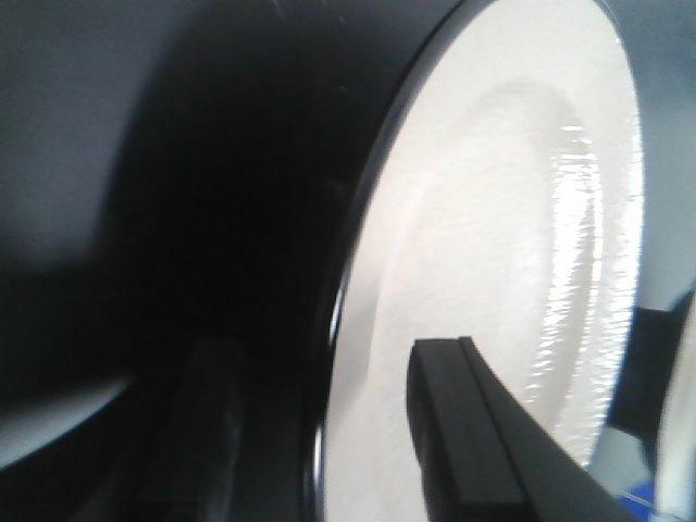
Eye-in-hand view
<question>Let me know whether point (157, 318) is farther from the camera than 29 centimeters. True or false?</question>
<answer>false</answer>
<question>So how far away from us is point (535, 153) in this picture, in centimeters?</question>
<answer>About 20.1 centimeters from the camera.</answer>
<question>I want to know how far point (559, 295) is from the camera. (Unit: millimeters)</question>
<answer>Point (559, 295) sits about 244 millimeters away.</answer>
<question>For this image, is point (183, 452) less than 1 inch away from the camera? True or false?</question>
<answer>false</answer>
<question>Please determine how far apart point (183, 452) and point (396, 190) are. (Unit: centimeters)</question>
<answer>I'd say 7.5 centimeters.</answer>
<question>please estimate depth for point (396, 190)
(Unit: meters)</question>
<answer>Depth: 0.125 meters.</answer>
